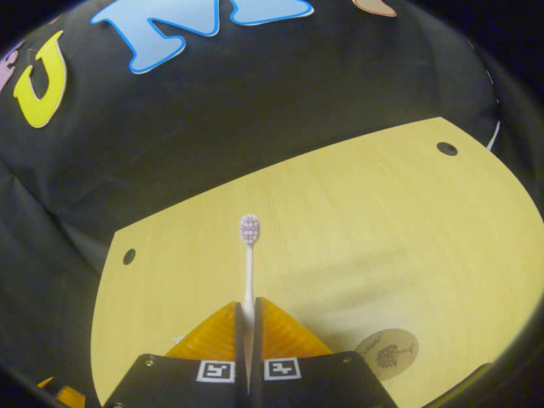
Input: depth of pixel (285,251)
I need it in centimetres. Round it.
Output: 36cm
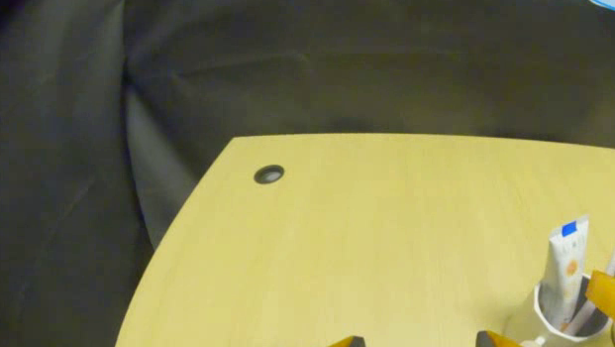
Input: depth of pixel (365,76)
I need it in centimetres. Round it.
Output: 63cm
